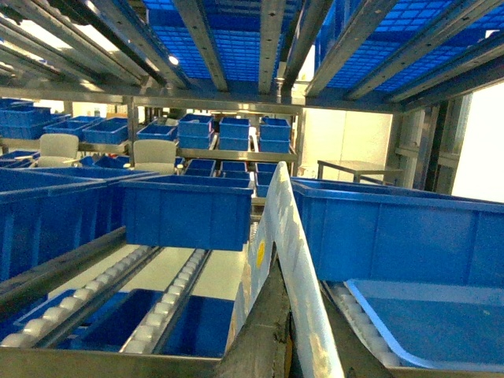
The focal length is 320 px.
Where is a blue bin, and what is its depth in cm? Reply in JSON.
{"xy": [219, 200], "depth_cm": 84.8}
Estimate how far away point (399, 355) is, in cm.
34.1
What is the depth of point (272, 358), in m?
0.061
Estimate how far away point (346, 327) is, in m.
0.070
